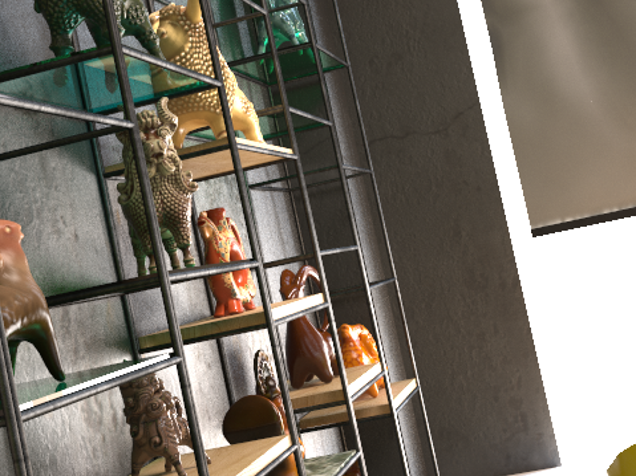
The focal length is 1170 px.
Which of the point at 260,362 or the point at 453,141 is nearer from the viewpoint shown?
the point at 260,362

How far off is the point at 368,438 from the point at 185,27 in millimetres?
1769

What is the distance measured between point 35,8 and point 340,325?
1.97 metres

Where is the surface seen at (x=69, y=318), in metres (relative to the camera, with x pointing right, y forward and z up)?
(-0.41, 1.96, -0.13)

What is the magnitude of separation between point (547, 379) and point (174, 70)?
8.36 ft

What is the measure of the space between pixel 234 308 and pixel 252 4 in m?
0.67

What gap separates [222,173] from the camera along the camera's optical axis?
2667 mm

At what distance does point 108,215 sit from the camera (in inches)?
86.5

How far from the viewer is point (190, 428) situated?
5.40ft

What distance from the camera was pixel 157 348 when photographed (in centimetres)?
219

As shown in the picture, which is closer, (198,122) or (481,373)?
(198,122)

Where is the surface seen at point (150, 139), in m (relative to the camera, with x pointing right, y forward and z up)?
(-0.26, 1.85, 0.16)

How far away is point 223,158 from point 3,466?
90cm

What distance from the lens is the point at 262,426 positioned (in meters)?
2.29

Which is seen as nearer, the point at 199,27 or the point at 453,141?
the point at 199,27

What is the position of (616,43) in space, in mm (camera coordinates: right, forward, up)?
(964, 3749, 629)

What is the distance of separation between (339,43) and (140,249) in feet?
6.92

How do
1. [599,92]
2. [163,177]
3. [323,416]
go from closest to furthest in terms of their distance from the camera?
1. [163,177]
2. [323,416]
3. [599,92]

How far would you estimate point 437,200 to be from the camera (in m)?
3.89

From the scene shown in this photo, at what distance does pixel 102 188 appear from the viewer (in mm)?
2198

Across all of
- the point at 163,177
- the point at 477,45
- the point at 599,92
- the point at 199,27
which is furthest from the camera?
the point at 477,45

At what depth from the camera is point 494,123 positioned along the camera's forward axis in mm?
4125

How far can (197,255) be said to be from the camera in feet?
8.76
